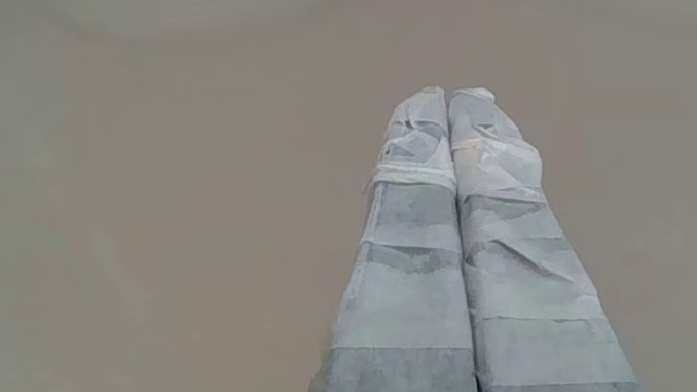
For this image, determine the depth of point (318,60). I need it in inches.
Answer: 12.8 in
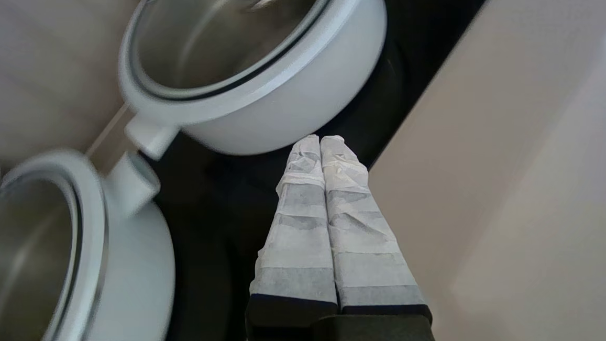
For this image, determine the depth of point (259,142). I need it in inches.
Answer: 15.5 in
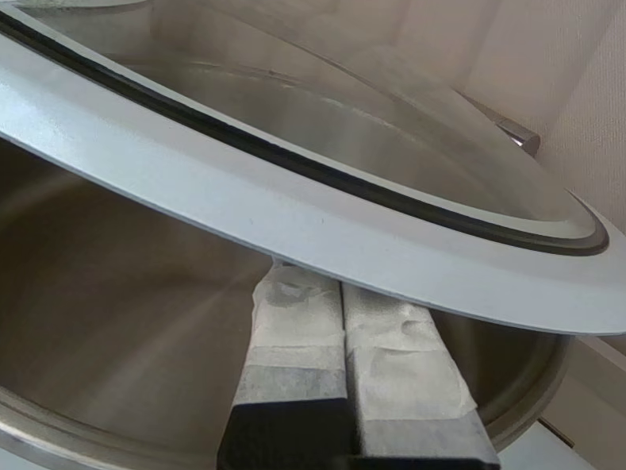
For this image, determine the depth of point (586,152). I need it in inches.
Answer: 13.6 in
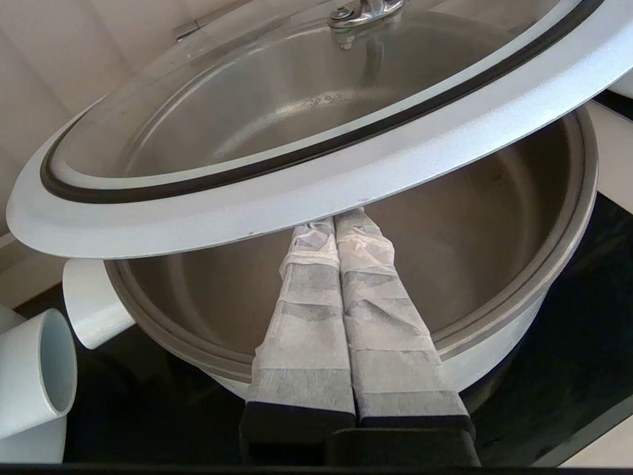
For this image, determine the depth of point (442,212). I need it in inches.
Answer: 13.9 in
